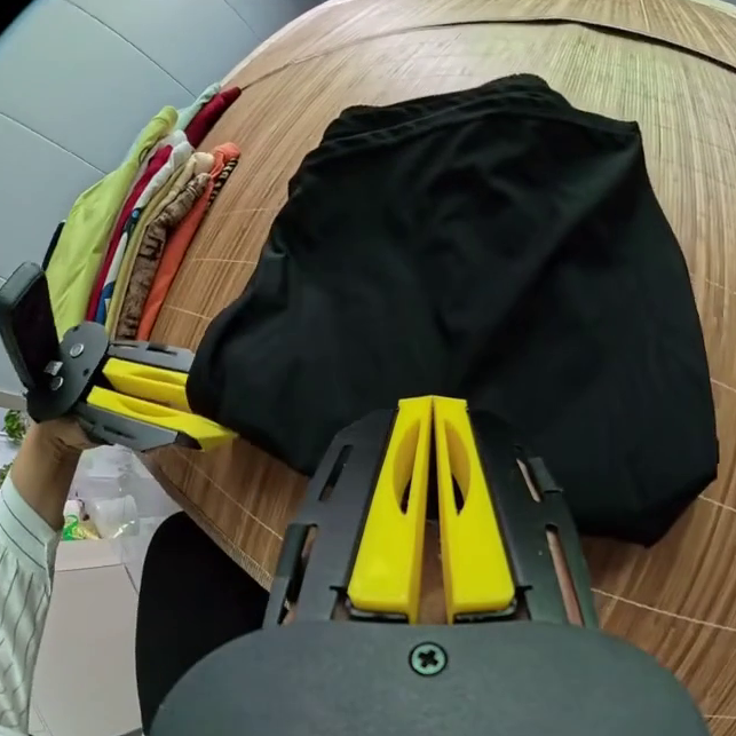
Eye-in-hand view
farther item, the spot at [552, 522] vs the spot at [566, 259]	The spot at [566, 259]
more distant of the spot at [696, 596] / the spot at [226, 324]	The spot at [226, 324]
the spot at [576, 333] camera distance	6 inches
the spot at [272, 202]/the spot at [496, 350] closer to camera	The spot at [496, 350]
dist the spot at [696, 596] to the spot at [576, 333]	7 inches
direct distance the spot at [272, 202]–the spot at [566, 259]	12 inches
